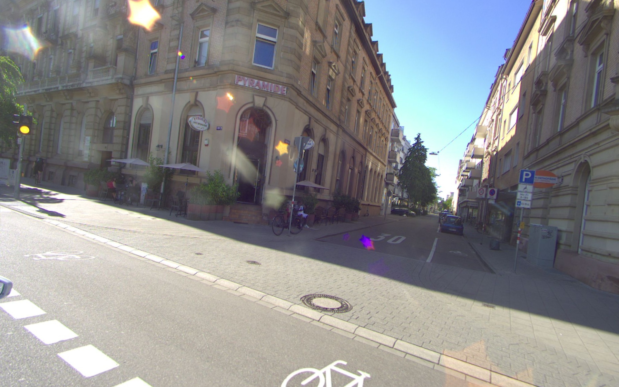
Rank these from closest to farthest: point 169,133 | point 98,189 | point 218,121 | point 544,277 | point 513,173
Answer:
1. point 544,277
2. point 218,121
3. point 169,133
4. point 98,189
5. point 513,173

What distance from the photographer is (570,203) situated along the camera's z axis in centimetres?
1135

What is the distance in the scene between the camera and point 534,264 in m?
12.3

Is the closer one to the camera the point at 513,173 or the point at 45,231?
the point at 45,231

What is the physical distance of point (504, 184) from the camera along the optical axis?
969 inches

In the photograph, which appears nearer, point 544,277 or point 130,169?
point 544,277

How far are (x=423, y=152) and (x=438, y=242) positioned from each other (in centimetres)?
4481

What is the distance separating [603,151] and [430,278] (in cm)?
672

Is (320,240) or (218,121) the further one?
(218,121)

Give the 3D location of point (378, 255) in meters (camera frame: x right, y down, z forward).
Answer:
(2.19, 1.69, 10.39)

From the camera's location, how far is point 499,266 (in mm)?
11386

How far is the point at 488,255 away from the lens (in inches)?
557

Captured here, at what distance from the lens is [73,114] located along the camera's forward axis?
21.8 metres

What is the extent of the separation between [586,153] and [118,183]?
819 inches

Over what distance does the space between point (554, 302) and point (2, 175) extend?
24.8m

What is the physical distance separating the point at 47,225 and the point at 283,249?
20.0 ft

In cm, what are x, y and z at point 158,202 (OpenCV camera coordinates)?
(-732, -1, 1531)

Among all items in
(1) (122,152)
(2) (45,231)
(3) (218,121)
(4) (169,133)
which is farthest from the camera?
(1) (122,152)

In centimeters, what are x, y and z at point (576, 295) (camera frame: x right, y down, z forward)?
(632, 215, 757)

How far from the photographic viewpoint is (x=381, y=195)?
39.1 metres

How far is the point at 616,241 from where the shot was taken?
838cm

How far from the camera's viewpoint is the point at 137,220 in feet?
35.3

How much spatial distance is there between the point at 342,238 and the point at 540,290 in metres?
7.69
